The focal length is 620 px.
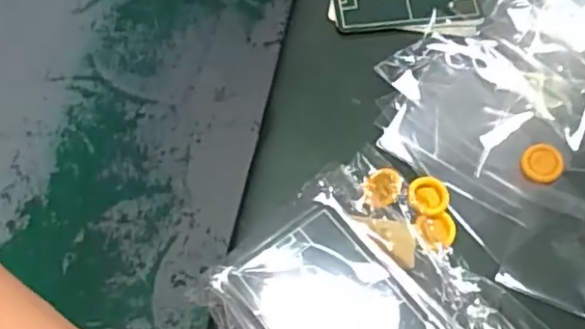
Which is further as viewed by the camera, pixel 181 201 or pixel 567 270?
pixel 181 201

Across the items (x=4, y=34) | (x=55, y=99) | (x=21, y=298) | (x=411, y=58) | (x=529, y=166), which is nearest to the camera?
(x=21, y=298)

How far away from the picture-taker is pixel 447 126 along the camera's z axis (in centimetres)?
32.0

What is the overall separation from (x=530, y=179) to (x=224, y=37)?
112.0 cm

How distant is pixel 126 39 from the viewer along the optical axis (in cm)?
138.1

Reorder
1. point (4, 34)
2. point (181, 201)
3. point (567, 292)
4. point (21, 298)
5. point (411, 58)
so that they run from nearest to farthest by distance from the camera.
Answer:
point (21, 298) < point (567, 292) < point (411, 58) < point (181, 201) < point (4, 34)

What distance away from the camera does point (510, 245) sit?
28.8 centimetres

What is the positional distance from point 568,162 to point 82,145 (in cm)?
109.5

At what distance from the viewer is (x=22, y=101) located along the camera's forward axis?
130.6 cm

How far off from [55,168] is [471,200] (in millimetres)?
1040

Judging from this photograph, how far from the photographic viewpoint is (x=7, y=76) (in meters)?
1.349

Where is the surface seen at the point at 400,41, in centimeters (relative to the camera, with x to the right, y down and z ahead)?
(6.1, -6.9, 35.1)

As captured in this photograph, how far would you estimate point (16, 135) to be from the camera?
4.117ft

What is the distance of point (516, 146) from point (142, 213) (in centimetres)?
93.8

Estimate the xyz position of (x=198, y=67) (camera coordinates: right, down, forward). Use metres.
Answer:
(-0.190, -0.198, 1.322)

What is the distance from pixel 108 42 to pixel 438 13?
1.144 m

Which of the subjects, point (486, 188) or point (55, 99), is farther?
point (55, 99)

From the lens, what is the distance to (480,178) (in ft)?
1.001

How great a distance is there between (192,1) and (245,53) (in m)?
0.219

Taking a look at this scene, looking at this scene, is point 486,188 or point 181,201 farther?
point 181,201

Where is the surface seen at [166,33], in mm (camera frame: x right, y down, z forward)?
(-266, -280, 1393)

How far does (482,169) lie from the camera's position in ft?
1.006

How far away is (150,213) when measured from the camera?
1.157m
